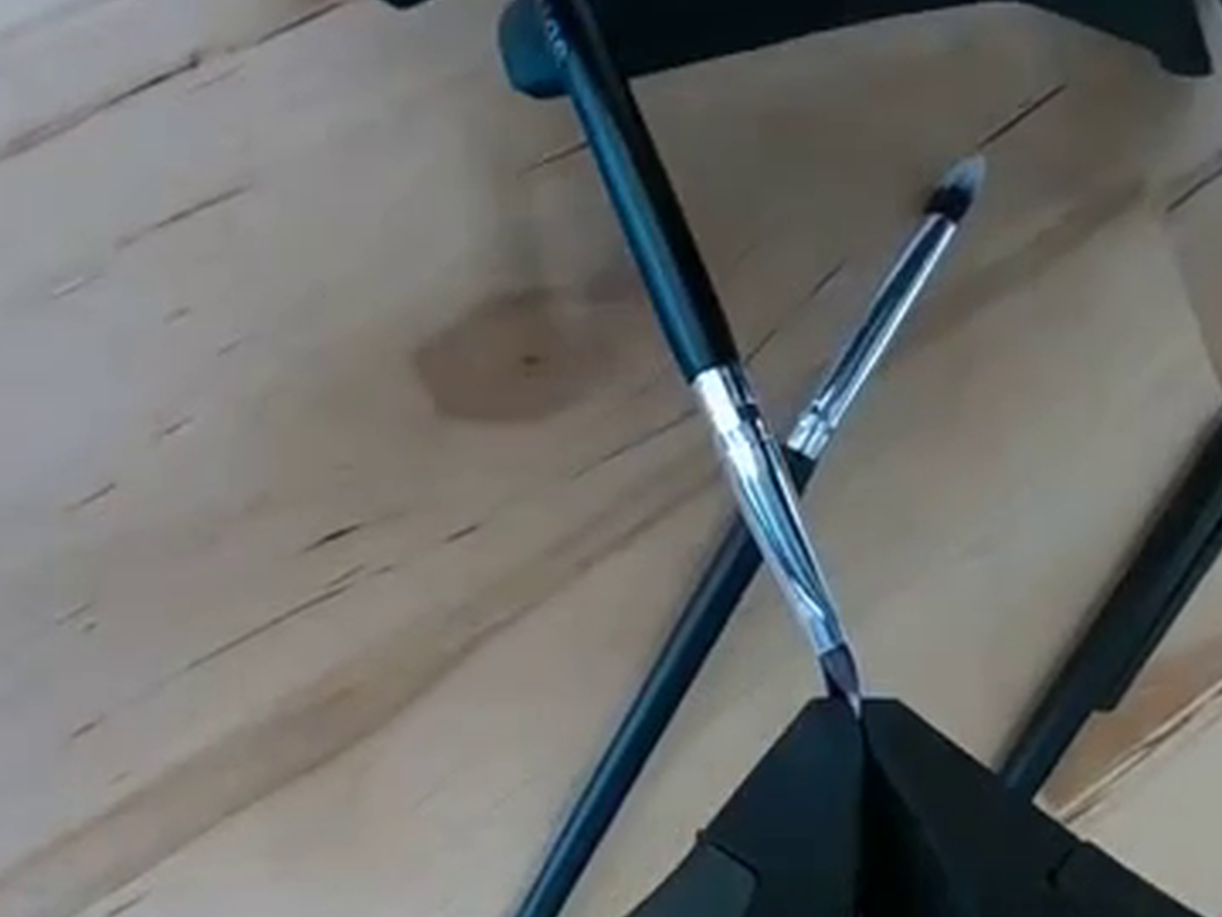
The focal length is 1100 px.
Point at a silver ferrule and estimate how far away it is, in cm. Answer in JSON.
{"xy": [914, 266], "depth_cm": 16.5}
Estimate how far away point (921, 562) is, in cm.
17.5
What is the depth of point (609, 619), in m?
0.158
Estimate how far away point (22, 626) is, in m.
0.133
